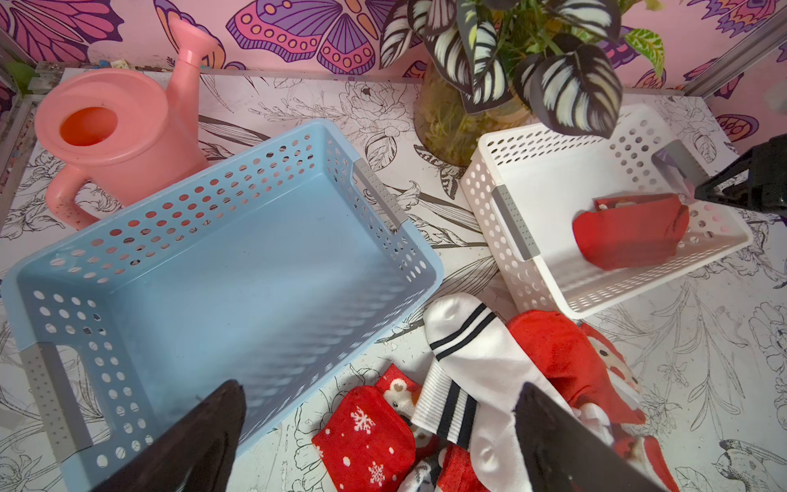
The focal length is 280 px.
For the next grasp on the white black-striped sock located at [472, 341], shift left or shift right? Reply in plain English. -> Relative to the gripper, the white black-striped sock located at [472, 341] is on the right.
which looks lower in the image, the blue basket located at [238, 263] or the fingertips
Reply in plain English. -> The fingertips are lower in the image.
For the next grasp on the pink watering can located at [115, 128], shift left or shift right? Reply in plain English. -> Relative to the gripper, the pink watering can located at [115, 128] is on the left.
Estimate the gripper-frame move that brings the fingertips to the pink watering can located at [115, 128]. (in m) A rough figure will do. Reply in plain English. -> Using the gripper's own axes, the move from the fingertips to the pink watering can located at [115, 128] is 0.23 m left, 0.06 m up and 0.19 m forward.
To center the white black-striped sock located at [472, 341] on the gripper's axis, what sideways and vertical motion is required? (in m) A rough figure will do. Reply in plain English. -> The in-plane displacement from the gripper axis to the white black-striped sock located at [472, 341] amounts to 0.09 m right and 0.12 m down.
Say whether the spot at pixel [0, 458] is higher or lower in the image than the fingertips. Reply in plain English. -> In the image, the spot at pixel [0, 458] appears lower than the fingertips.
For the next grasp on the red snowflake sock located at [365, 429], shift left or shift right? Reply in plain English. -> Relative to the gripper, the red snowflake sock located at [365, 429] is on the left.
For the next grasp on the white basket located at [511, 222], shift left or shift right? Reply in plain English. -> Relative to the gripper, the white basket located at [511, 222] is on the right.
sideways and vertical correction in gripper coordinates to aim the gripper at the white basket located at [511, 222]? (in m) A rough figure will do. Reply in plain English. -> The alignment correction needed for the white basket located at [511, 222] in gripper coordinates is 0.14 m right and 0.03 m down.
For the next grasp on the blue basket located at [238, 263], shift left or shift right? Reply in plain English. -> Relative to the gripper, the blue basket located at [238, 263] is on the left.
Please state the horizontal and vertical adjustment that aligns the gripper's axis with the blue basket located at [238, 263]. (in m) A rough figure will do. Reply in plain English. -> The in-plane displacement from the gripper axis to the blue basket located at [238, 263] amounts to 0.16 m left and 0.08 m down.
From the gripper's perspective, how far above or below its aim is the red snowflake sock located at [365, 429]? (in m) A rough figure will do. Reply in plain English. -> The vertical component of the red snowflake sock located at [365, 429]'s offset from the gripper axis, in the wrist image, is 0.17 m down.
